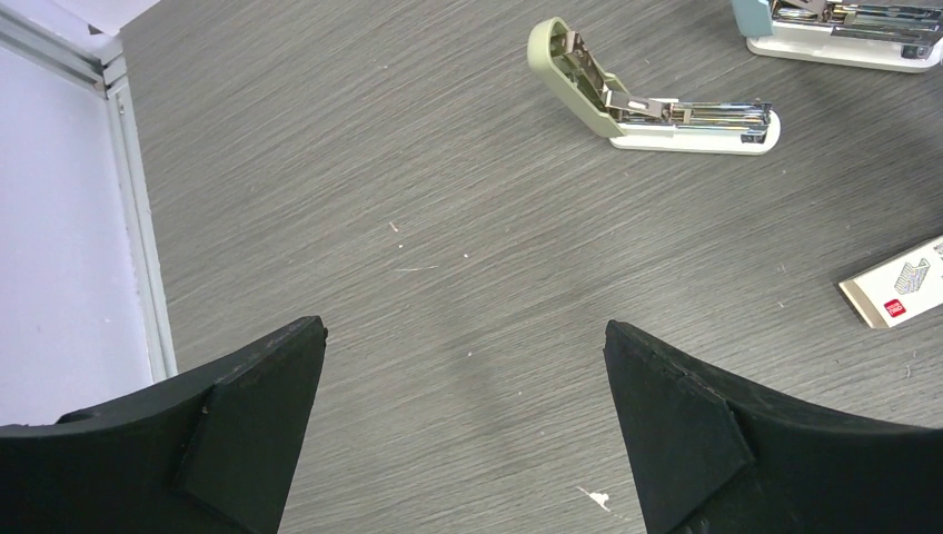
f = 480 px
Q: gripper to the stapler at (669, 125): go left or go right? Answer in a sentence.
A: In this image, the stapler at (669, 125) sits on the gripper's right.
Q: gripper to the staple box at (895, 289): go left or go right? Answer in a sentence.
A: In this image, the staple box at (895, 289) sits on the gripper's right.
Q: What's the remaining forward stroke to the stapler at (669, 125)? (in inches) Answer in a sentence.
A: The stapler at (669, 125) lies ahead of the gripper tips, along the gripper axis, by 7.3 in.
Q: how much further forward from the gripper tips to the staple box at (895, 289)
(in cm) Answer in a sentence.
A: The fingertips would draw even with the staple box at (895, 289) after a forward move of 7.5 cm.
